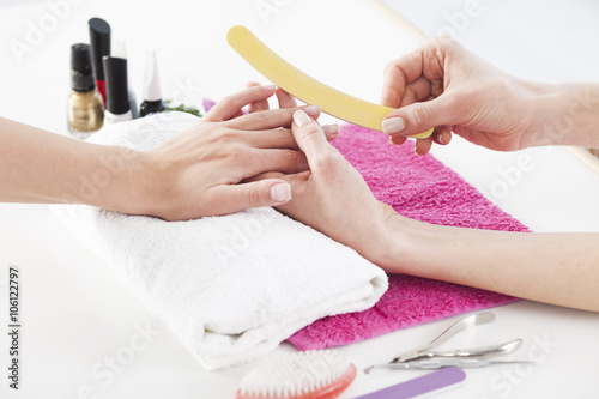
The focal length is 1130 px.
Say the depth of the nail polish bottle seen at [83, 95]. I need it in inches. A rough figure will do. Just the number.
38
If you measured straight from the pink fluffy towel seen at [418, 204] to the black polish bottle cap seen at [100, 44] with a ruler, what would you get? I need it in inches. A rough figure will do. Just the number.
13
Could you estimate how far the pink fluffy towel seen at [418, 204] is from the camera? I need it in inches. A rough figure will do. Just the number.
34
